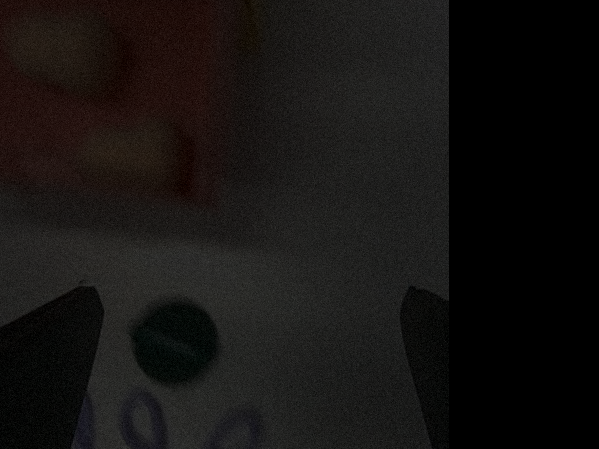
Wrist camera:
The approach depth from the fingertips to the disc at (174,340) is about 2.9 inches.
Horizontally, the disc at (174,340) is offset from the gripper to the left.
